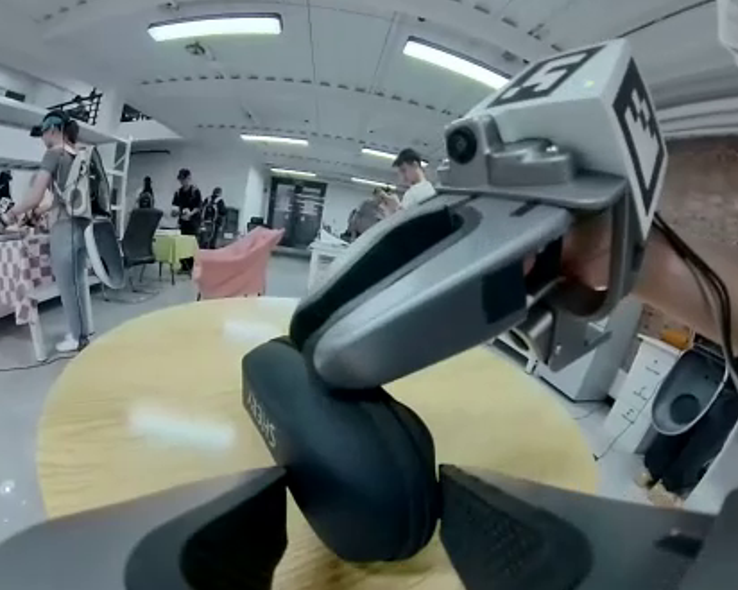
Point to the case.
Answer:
(350, 456)

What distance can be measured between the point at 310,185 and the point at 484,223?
18.032 ft

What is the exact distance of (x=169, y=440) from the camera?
15.1 centimetres

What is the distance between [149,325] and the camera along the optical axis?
313 millimetres

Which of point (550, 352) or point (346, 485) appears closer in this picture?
point (346, 485)

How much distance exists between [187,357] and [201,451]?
0.481ft

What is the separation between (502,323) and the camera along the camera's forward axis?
11.0cm

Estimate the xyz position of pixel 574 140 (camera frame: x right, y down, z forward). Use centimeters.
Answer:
(10.1, -8.0, 11.0)

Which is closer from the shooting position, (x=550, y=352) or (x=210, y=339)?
(x=550, y=352)

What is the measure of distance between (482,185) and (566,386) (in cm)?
257.6

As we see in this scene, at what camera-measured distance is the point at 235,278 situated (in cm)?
206.4

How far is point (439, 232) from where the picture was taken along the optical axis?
0.149 meters

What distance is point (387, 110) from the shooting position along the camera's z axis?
11.599 ft

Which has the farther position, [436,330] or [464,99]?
[464,99]

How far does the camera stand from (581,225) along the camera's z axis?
11.3 cm

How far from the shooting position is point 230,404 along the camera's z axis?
208 millimetres

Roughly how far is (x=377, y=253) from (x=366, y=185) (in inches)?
220.54

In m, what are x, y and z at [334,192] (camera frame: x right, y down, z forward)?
(-0.670, -2.007, 5.192)
